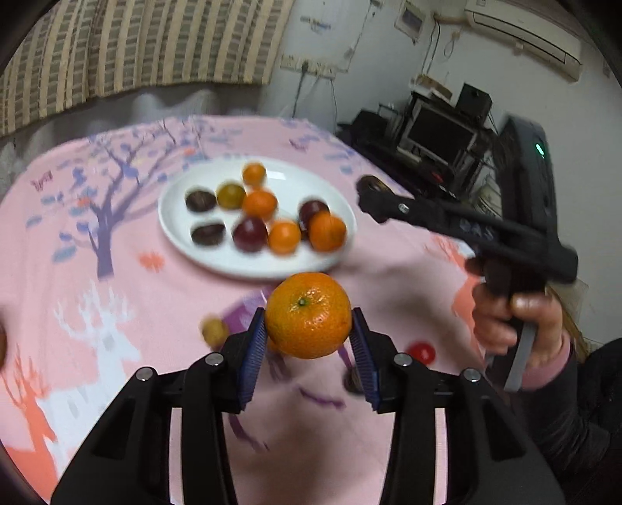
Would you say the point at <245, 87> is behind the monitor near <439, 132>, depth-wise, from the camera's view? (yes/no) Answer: no
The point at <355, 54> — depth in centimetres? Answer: 98.5
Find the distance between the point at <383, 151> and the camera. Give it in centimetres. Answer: 108.0
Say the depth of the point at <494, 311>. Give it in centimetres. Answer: 13.5
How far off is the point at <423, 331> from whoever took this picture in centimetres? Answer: 24.6
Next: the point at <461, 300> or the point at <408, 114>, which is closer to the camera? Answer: point at <461, 300>
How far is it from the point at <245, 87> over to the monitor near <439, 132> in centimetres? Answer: 114.6
